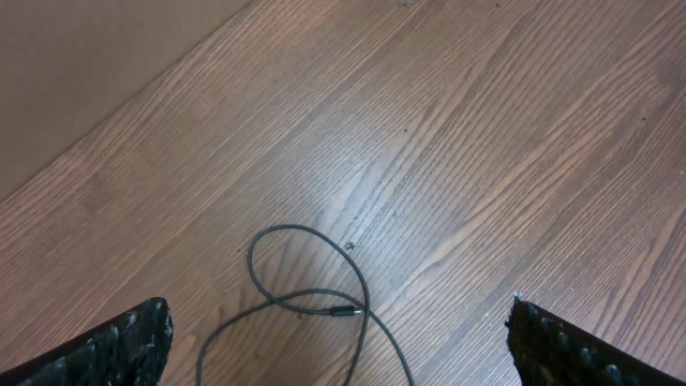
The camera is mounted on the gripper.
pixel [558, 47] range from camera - 0.434 metres
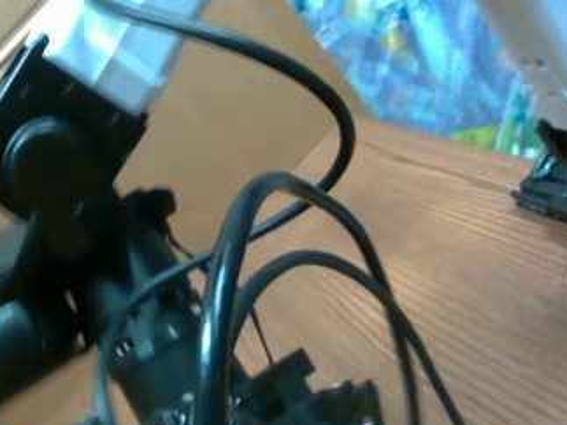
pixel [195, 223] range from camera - 0.914 metres
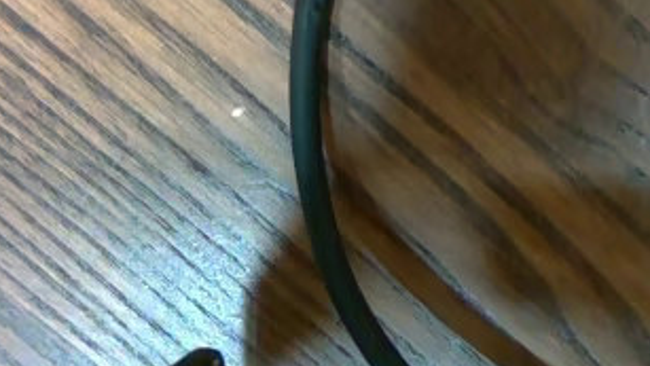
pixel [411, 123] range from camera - 0.091 metres
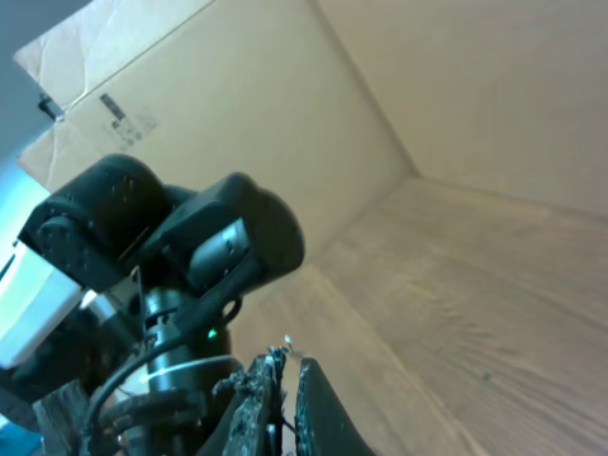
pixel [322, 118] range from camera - 1.047 metres
